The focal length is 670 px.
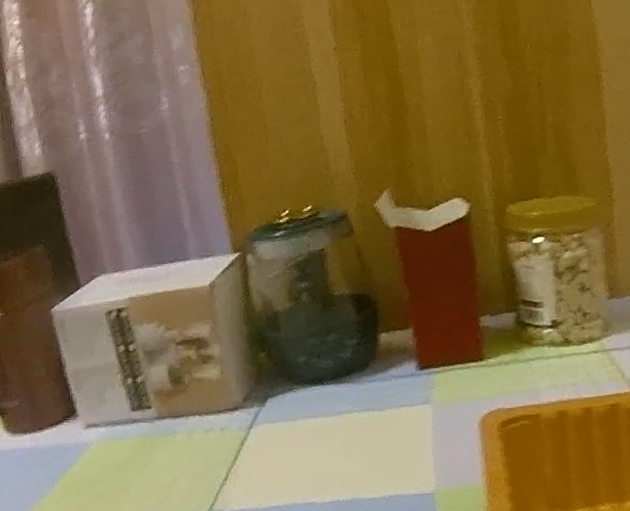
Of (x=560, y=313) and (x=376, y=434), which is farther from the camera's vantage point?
(x=560, y=313)

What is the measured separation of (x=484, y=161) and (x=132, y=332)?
418 mm

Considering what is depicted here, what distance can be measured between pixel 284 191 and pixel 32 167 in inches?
46.97

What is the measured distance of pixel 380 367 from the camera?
0.696 meters

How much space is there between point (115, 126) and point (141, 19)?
27.7 centimetres

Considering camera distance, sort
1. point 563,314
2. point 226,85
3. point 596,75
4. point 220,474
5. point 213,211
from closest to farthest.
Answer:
point 220,474, point 563,314, point 596,75, point 226,85, point 213,211

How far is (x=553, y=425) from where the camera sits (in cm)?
38.0

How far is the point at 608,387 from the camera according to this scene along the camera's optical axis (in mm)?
535

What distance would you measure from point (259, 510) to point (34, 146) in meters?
1.508

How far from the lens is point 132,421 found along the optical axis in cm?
69.0

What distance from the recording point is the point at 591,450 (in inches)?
14.73

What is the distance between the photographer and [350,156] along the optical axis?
0.766 m

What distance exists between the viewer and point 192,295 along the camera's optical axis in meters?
0.654

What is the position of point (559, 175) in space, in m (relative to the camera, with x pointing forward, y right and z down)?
(0.734, 0.270, -0.096)

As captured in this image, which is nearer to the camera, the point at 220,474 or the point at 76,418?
the point at 220,474

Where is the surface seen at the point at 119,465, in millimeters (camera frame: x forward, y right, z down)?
(599, -187, 186)

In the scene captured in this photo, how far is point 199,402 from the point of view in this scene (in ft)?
2.206

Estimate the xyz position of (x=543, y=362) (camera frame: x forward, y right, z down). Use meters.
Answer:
(0.618, 0.217, 0.099)

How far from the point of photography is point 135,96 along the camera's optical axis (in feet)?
5.439

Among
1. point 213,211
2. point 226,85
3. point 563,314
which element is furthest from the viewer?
point 213,211

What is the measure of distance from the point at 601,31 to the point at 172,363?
0.582 m

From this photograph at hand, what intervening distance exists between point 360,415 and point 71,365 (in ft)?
1.038

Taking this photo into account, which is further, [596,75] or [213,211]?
[213,211]
